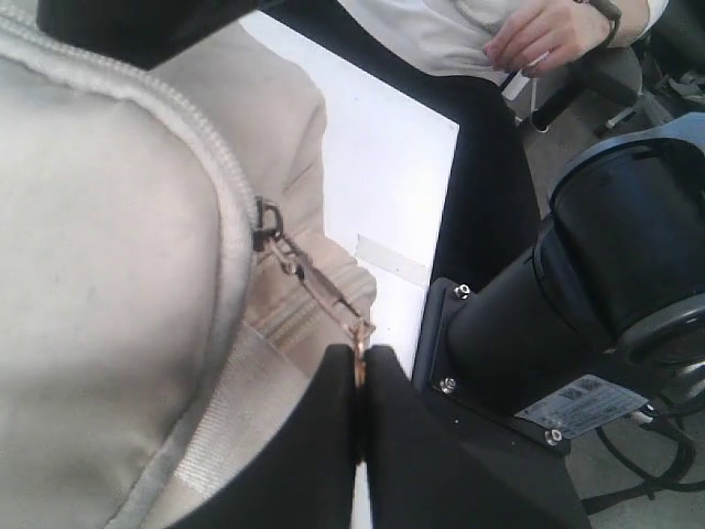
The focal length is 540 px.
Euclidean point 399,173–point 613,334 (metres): 0.227
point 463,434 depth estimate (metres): 0.287
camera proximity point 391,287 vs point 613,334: point 613,334
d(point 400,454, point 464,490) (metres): 0.011
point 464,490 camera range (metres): 0.066
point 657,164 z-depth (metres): 0.232
